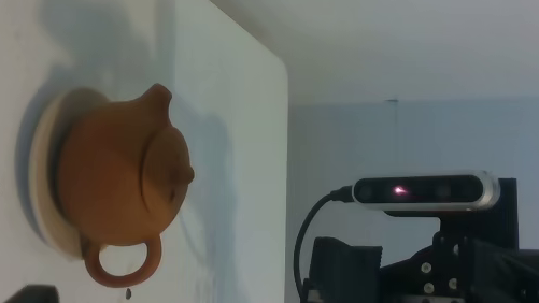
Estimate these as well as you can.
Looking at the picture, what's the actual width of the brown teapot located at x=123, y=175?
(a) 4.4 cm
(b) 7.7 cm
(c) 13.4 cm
(b) 7.7 cm
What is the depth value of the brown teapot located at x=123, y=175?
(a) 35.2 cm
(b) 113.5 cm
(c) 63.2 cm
(a) 35.2 cm
